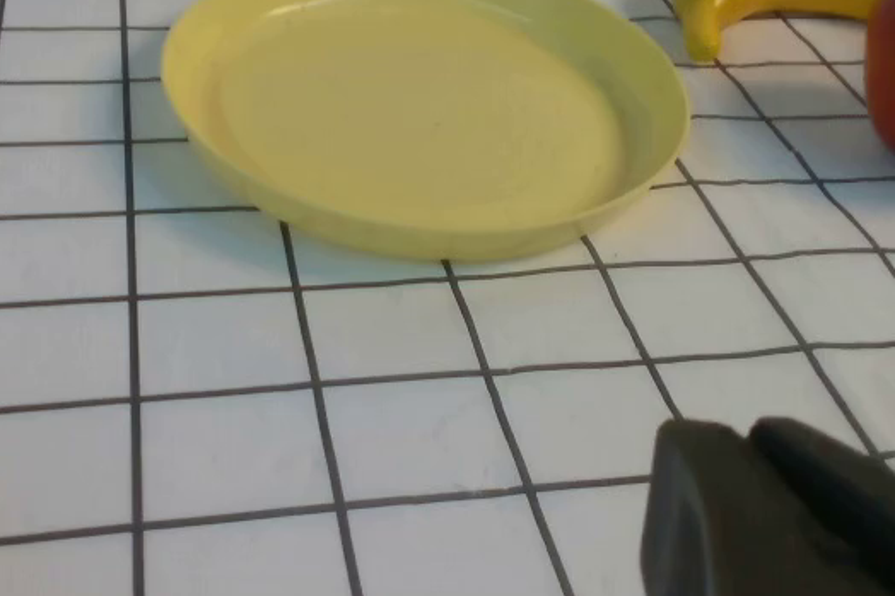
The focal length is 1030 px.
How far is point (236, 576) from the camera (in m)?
0.231
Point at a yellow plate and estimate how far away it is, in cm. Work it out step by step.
Pixel: (422, 106)
Opposite edges: (162, 77), (683, 135)
Size in pixels = √((683 − 162)² + (135 − 77)²) = 524 px
Actual size ≈ 17.7 cm
Depth = focal length × actual size / size in pixels = 1030 × 17.7 / 524 = 34.8 cm
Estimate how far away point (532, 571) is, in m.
0.237
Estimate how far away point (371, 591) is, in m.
0.231
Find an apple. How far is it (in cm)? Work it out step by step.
Pixel: (882, 21)
Opposite edges: (879, 0), (879, 134)
Size in pixels = 134 − 0 = 134 px
Actual size ≈ 4.6 cm
Depth = focal length × actual size / size in pixels = 1030 × 4.6 / 134 = 35.4 cm
